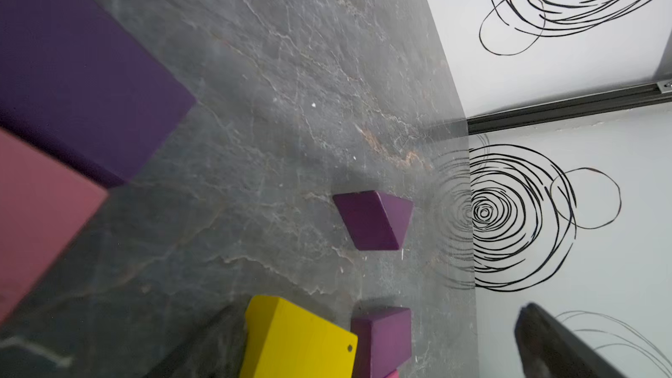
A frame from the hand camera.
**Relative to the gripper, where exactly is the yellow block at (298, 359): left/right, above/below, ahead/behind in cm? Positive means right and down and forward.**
-3.0, 2.2, -0.1

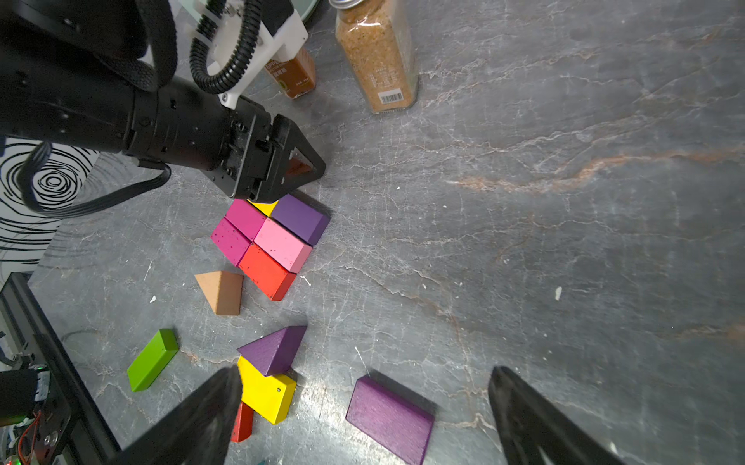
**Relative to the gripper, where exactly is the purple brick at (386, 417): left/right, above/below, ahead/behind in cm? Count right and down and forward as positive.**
1.4, 10.3, 4.7

